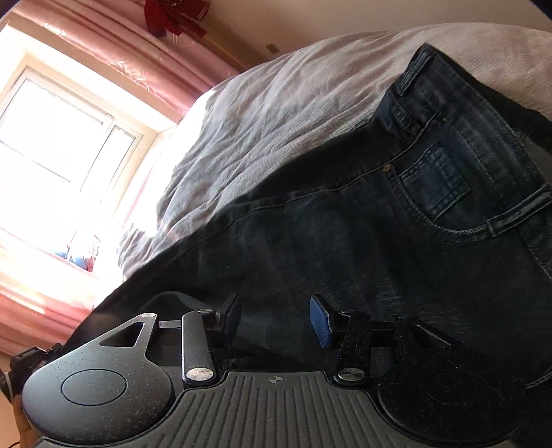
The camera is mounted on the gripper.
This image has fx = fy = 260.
The camera is separated from the spot at (356, 206) by 0.202 metres.
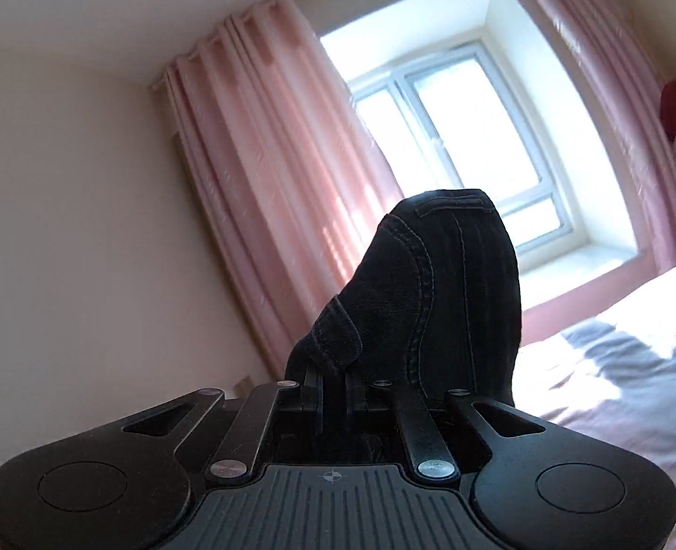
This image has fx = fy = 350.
The camera is separated from the spot at (545, 155) by 2.085 metres.
